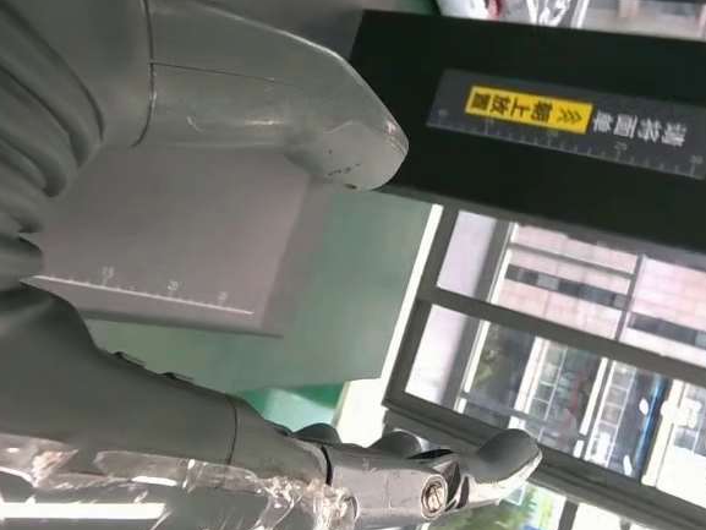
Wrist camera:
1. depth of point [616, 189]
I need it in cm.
34.2 centimeters
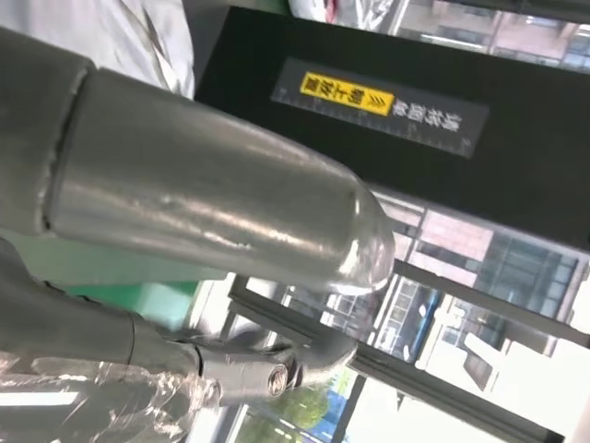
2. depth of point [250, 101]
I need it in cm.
42.9 centimeters
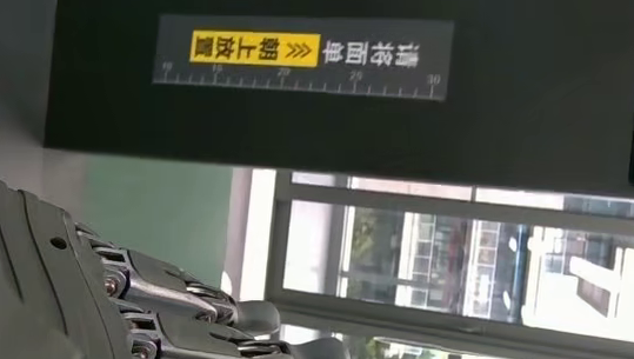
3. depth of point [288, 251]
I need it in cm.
231.1 centimeters
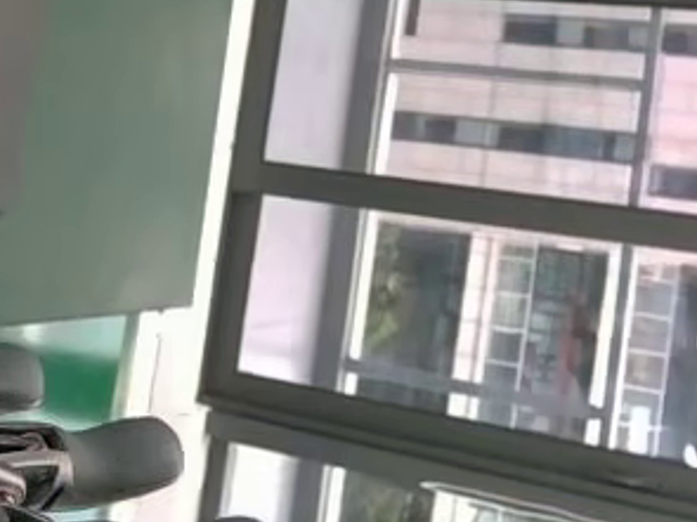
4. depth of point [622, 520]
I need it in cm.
205.3 centimeters
